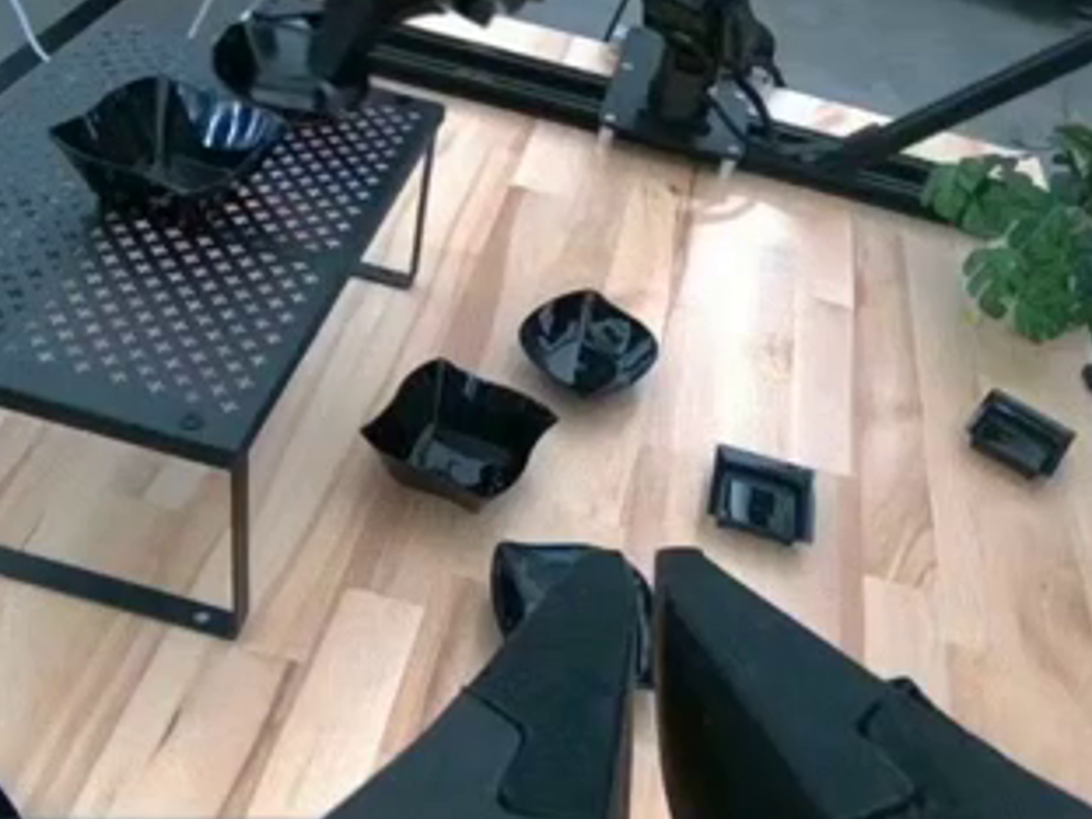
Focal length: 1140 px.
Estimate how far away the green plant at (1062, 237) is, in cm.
87.3
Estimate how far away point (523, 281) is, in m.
0.793
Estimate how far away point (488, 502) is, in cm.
60.6
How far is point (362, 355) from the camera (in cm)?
70.5
